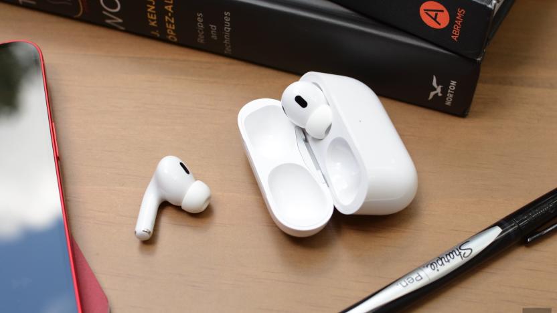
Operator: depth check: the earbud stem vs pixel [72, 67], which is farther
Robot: pixel [72, 67]
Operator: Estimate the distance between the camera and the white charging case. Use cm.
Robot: 33.9
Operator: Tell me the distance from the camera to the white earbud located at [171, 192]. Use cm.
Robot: 33.0
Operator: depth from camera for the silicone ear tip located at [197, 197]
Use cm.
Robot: 33.0
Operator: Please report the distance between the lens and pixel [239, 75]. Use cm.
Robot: 38.1
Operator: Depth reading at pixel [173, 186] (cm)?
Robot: 32.9
